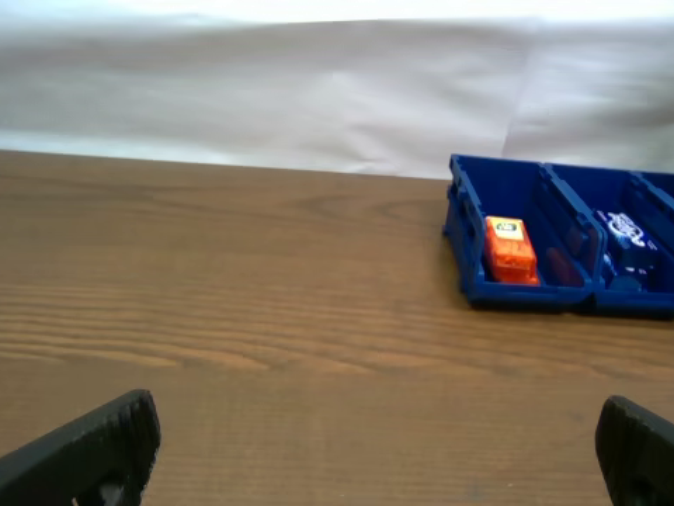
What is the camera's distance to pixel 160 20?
1.763 feet

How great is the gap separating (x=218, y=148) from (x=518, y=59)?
39.5 cm

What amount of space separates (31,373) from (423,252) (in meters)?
0.337

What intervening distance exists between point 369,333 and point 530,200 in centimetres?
24.5

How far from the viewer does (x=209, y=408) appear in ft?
0.965

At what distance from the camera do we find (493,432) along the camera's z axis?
11.17 inches

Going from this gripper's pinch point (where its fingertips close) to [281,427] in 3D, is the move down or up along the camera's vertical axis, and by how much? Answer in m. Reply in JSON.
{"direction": "down", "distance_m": 0.072}

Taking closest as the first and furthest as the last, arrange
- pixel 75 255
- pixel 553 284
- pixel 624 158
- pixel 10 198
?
pixel 553 284 → pixel 75 255 → pixel 10 198 → pixel 624 158

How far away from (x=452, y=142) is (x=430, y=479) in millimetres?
443

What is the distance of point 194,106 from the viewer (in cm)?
59.0

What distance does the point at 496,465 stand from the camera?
10.41 inches

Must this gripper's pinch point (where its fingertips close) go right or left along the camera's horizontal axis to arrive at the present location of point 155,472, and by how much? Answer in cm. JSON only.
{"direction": "left", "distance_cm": 10.7}

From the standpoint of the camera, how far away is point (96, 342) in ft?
1.114

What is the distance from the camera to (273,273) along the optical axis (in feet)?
1.381

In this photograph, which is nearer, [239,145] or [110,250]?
[110,250]

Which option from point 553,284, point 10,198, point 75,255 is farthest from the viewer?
point 10,198

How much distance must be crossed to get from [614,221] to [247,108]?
0.443 metres

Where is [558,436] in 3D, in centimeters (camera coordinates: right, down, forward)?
(14.3, 11.8, 28.2)

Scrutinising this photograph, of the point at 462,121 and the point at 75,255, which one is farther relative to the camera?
the point at 462,121

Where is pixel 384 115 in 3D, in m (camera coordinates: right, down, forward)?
(0.061, -0.175, 0.579)

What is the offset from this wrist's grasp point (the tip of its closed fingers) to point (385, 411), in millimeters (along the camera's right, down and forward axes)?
(25, 68, 200)

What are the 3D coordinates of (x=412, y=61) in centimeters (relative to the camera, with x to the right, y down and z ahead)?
(9.1, -22.9, 53.9)

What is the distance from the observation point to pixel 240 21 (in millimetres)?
532

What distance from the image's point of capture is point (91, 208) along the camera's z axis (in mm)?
505

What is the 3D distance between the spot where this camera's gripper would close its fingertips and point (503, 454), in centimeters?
21.7

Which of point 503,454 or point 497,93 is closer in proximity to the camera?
point 503,454

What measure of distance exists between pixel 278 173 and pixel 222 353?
12.91 inches
